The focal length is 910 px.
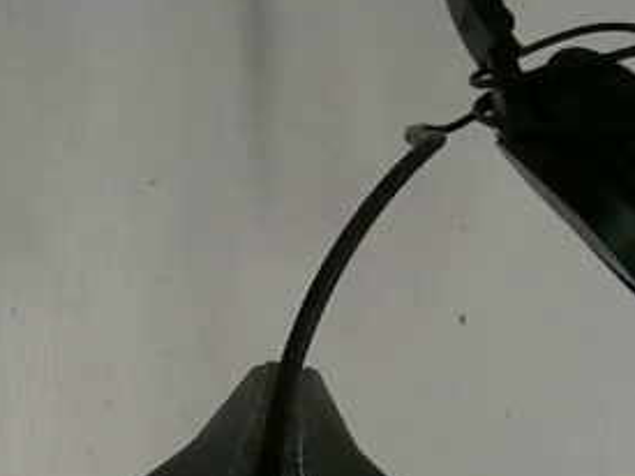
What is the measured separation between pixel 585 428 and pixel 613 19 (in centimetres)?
29.3

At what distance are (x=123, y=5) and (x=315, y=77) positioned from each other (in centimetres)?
11.3

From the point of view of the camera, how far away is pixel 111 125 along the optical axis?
418 mm

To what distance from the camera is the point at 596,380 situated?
628 millimetres

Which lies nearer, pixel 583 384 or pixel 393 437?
pixel 393 437

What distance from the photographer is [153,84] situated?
1.420 ft

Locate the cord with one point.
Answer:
(345, 243)

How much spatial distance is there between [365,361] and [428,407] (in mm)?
56

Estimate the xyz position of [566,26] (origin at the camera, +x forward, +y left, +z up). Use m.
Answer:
(0.625, -0.171, 0.144)

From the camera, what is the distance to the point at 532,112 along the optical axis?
0.752 ft

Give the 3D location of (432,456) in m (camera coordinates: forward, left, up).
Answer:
(0.530, -0.068, -0.130)

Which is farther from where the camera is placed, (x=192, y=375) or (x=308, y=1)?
(x=308, y=1)

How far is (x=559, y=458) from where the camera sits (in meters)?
0.600

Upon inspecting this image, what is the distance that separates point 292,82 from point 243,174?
5.9 centimetres

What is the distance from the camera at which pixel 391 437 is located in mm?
512

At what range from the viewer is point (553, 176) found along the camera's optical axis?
22.7 centimetres

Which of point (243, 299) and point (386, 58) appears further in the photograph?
point (386, 58)

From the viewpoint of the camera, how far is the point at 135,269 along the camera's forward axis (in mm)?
422
